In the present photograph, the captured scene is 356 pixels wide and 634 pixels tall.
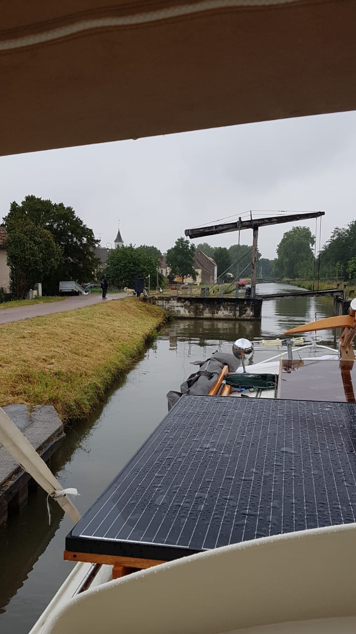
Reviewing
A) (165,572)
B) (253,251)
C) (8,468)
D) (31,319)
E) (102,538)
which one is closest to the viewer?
(165,572)

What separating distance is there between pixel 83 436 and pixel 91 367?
2.80 metres

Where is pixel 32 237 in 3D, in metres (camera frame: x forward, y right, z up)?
(22.85, -6.97, 3.77)

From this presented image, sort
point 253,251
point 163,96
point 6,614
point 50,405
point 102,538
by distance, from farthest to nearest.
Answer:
point 253,251, point 50,405, point 6,614, point 102,538, point 163,96

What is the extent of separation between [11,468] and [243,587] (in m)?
3.78

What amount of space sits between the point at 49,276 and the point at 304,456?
2921 cm

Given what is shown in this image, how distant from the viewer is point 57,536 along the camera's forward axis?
423 centimetres

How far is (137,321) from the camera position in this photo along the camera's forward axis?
61.1 feet

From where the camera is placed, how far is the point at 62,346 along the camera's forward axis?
10.2m

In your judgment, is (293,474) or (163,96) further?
(293,474)

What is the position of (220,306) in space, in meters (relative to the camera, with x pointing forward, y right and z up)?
(24.36, 2.15, 0.50)

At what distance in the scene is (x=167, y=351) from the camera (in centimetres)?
1482

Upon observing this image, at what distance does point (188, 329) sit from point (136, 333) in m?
5.74

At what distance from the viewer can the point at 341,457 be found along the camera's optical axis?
7.64 feet

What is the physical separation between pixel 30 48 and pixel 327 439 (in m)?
2.29

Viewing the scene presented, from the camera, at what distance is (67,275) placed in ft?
106

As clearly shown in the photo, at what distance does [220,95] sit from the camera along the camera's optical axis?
1.38 meters

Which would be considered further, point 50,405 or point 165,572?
point 50,405

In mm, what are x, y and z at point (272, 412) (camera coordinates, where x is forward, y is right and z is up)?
(3146, 624, -629)

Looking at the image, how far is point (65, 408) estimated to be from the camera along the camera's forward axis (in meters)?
7.04

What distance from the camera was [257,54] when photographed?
46.2 inches

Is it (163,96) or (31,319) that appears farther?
(31,319)

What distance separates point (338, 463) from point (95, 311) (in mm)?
15588
